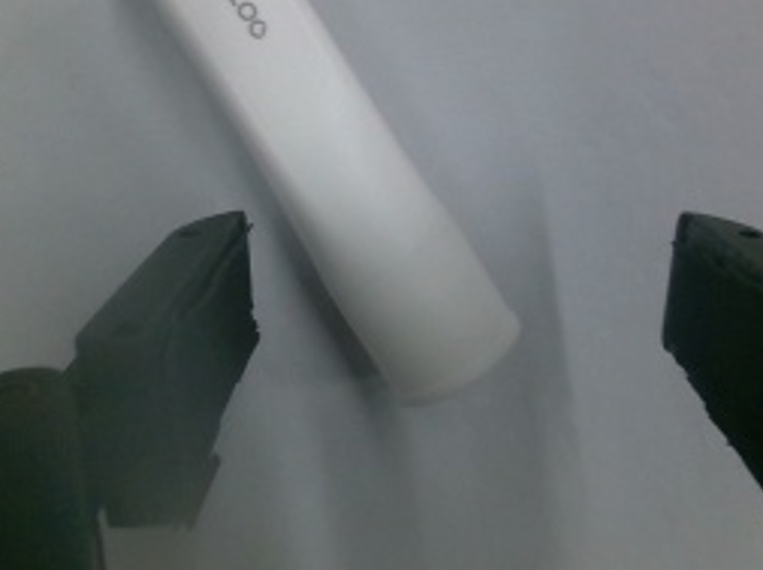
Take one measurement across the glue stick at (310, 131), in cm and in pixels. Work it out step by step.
Actual span ≈ 2.0 cm
Edges: (259, 165), (366, 97)
Apparent span = √((366 − 259)² + (165 − 97)²) = 127 px
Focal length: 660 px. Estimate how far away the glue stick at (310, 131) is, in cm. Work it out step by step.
Distance = focal length × actual span / apparent span = 660 × 2.0 / 127 = 10.4 cm
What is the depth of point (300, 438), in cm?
11.8
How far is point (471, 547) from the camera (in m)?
0.126
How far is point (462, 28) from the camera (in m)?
0.127
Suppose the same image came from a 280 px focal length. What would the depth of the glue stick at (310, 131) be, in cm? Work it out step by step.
Distance = focal length × actual span / apparent span = 280 × 2.0 / 127 = 4.4 cm
